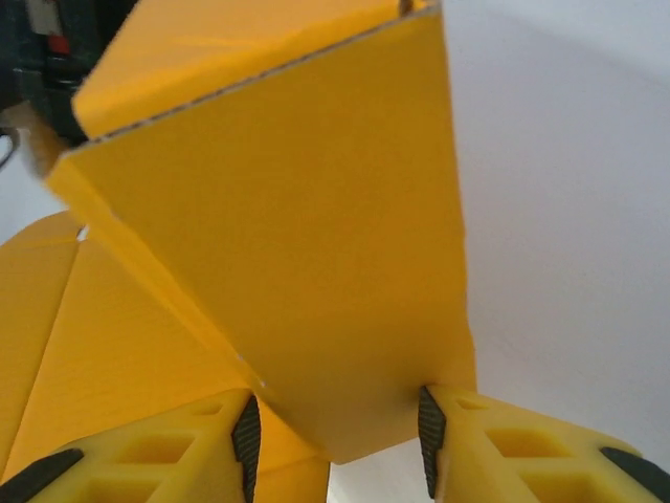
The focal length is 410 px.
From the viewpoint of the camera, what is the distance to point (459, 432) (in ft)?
0.23

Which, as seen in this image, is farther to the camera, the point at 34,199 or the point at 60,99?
the point at 34,199

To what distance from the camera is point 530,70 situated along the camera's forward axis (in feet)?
0.80

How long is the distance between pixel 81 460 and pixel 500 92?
0.26 meters

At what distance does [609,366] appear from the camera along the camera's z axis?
6.75 inches

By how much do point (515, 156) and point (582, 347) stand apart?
0.11 metres

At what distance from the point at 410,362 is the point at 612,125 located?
0.20m

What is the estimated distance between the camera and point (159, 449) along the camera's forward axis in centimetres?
7.1

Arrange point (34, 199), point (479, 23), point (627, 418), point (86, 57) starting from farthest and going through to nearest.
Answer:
point (34, 199), point (479, 23), point (627, 418), point (86, 57)

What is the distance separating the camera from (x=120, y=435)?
6.9cm

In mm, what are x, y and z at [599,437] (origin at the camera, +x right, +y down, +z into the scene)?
(43, 31, 66)

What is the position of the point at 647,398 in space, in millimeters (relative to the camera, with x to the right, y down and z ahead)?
(124, 59, 162)

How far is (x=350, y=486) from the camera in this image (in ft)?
0.64

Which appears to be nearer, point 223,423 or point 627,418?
point 223,423

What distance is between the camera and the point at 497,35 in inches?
10.41

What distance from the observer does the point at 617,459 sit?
0.199ft

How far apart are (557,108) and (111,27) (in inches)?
8.64

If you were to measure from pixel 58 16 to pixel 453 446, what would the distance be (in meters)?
0.16

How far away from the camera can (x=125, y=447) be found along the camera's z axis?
6.6 cm

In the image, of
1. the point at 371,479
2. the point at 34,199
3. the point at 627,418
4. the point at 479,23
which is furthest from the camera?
the point at 34,199

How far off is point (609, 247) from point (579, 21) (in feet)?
0.48

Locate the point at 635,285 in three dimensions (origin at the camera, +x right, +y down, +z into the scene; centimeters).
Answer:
(13.2, 1.5, 17.9)

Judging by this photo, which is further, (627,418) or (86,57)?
(627,418)
